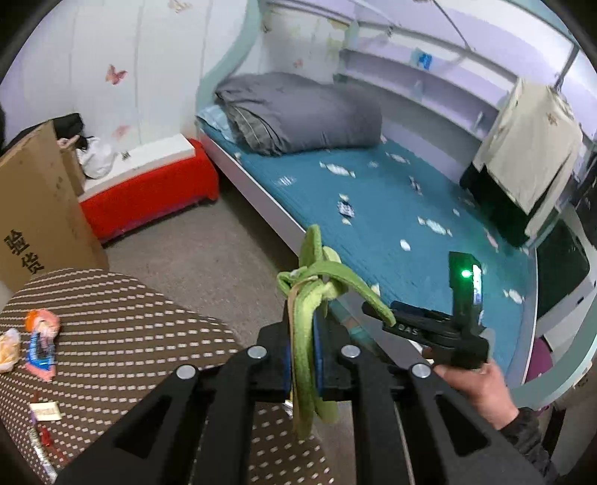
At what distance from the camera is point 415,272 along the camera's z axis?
0.66 metres

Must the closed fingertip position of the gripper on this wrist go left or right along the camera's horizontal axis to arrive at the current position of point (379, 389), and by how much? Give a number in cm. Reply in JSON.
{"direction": "right", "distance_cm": 2.3}

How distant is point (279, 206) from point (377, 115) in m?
0.90

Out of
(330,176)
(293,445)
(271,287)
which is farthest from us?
(271,287)

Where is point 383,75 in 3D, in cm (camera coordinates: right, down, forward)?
(60.0, -126.4, 123.2)

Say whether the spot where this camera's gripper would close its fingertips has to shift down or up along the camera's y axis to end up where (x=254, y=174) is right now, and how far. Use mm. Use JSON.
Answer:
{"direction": "up", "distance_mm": 342}

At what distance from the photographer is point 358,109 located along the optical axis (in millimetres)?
1066

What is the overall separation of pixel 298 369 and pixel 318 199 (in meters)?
0.78

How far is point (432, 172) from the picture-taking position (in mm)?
1261

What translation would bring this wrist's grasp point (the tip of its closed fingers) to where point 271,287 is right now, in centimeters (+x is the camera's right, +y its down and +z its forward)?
(-13.1, 14.1, 91.1)

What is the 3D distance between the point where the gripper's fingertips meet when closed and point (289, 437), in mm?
118

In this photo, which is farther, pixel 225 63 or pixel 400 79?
pixel 400 79

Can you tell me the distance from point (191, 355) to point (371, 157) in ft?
4.24

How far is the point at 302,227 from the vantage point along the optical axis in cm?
74.5

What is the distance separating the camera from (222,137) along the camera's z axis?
1.06 m

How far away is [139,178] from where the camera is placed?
883 mm

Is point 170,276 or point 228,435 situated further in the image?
point 170,276

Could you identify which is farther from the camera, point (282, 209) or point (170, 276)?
point (170, 276)

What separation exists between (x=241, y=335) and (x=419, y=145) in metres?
1.61

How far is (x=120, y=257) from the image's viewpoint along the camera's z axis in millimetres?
963

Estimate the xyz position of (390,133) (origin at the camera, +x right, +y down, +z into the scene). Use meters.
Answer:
(0.681, -0.877, 1.482)

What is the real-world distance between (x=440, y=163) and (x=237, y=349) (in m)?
1.64

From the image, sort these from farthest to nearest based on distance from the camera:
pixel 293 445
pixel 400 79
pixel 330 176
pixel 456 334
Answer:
1. pixel 400 79
2. pixel 330 176
3. pixel 456 334
4. pixel 293 445

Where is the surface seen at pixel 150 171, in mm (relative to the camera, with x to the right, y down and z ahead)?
(-757, -393, 929)

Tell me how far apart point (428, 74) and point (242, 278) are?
1682 mm

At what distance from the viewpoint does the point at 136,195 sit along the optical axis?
92.0cm

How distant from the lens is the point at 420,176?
1.16 metres
